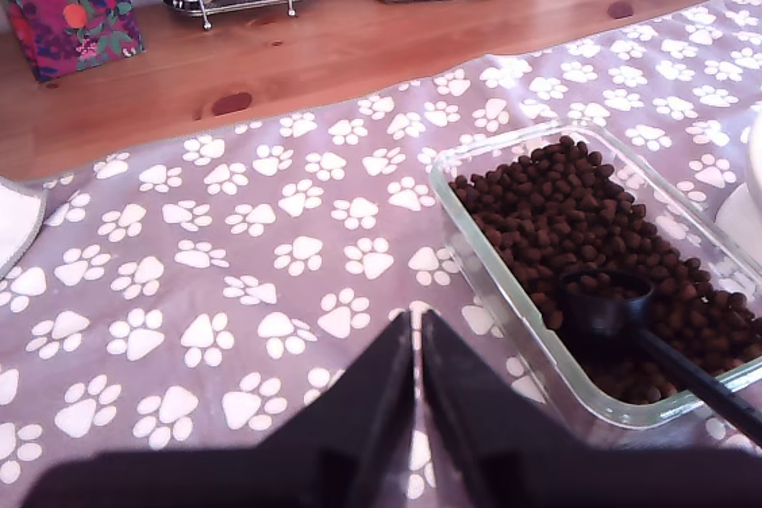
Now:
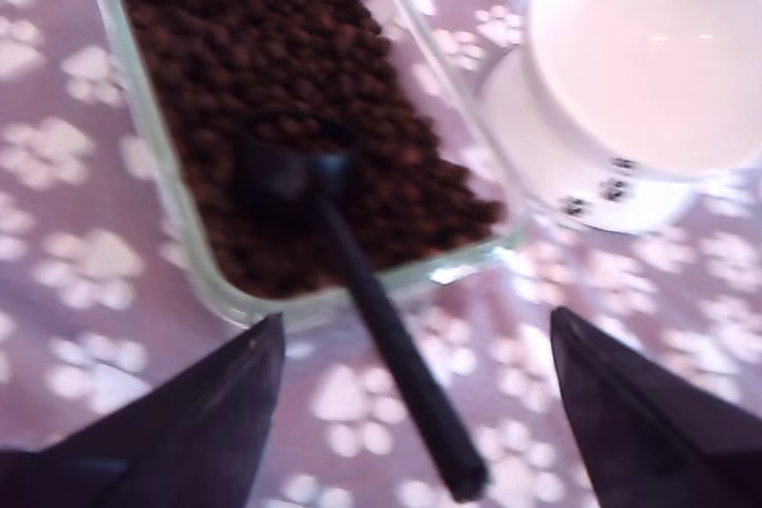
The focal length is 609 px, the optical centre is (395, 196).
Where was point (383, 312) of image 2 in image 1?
[737, 402]
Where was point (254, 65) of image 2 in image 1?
[551, 242]
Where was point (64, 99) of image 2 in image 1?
[417, 286]
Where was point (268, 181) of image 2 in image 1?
[593, 323]
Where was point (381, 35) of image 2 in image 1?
[636, 203]
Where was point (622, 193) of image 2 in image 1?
out of view
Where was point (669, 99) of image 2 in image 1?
out of view
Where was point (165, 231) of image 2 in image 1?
[511, 371]
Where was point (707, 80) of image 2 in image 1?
out of view
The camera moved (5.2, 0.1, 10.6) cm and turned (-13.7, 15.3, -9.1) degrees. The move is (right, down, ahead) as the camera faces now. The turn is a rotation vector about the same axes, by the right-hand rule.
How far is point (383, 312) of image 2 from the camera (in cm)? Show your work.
In image 1: (737, 402)
Lens distortion: small
Without the rotation = (737, 402) rotated by (13.7, -15.3, 9.1) degrees = (515, 269)
Parallax in x = 515 - 383 = 132 px
Pixels from centre = 515 - 395 = 120 px
Depth = (focal length * move right - pixels from centre * move ahead) / parallax = (609 * 5.2 - 120 * 10.6) / 132 = (3166.8 - 1272) / 132 = 1894.8 / 132 = 14.4 cm
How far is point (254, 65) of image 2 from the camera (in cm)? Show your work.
In image 1: (551, 242)
Lens distortion: small
Without the rotation = (551, 242) rotated by (13.7, -15.3, 9.1) degrees = (388, 107)
Parallax in x = 388 - 254 = 134 px
Pixels from centre = 388 - 395 = -7 px
Depth = (focal length * move right - pixels from centre * move ahead) / parallax = (609 * 5.2 - (-7) * 10.6) / 134 = (3166.8 - (-74.2)) / 134 = 3241 / 134 = 24.2 cm
